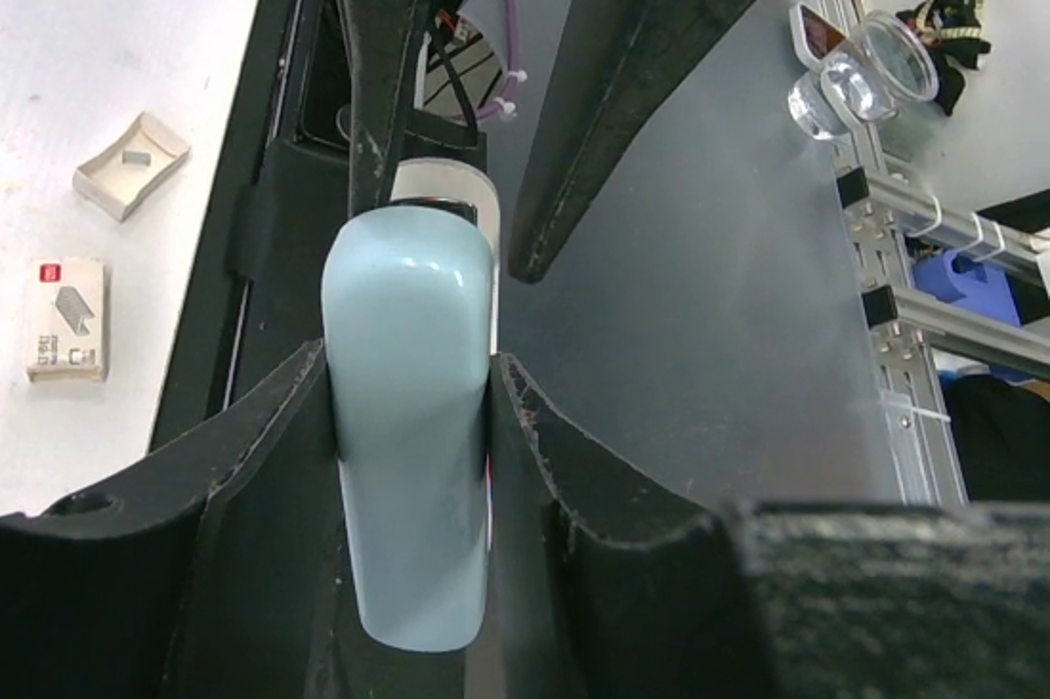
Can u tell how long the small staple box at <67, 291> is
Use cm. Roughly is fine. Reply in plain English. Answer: The true length of the small staple box at <67, 291>, not its pixel size, is 5 centimeters.
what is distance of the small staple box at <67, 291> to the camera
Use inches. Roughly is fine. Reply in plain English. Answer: The small staple box at <67, 291> sits 13 inches from the camera.
